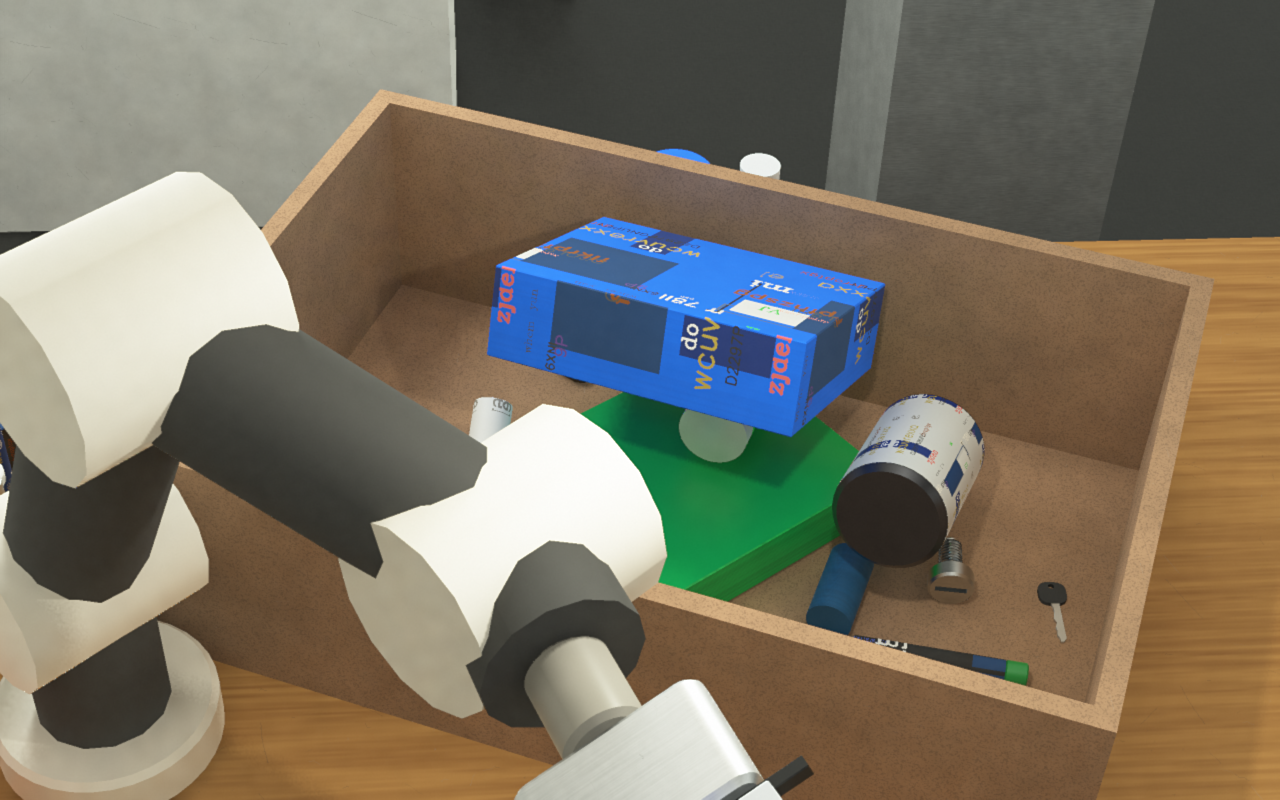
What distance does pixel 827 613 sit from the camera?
1.229m

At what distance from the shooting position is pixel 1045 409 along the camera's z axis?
1.364 metres

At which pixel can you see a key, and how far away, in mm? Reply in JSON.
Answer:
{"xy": [1055, 602], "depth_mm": 1269}

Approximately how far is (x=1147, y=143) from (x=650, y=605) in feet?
7.214

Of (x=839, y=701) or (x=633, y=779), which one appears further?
(x=839, y=701)

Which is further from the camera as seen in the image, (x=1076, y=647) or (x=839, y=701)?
(x=1076, y=647)

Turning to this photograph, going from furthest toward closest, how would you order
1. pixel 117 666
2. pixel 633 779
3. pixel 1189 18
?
1. pixel 1189 18
2. pixel 117 666
3. pixel 633 779

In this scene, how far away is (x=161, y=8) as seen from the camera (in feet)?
8.360

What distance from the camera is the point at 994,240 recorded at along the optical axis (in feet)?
4.229

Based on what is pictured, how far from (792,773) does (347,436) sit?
0.240m

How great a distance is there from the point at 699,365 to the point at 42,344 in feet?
1.565

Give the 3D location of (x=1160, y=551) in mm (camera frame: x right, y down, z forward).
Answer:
(354, 103, 1315)

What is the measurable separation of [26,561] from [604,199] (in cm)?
53.0

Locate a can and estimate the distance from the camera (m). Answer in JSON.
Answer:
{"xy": [909, 481], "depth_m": 1.179}

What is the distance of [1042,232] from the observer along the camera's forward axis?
2.488 metres

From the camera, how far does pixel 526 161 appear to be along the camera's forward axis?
4.534ft

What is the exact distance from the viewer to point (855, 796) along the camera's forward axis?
1.086m

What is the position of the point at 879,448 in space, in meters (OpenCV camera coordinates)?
(0.150, 0.030, 1.206)

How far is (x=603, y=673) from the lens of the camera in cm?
81.5
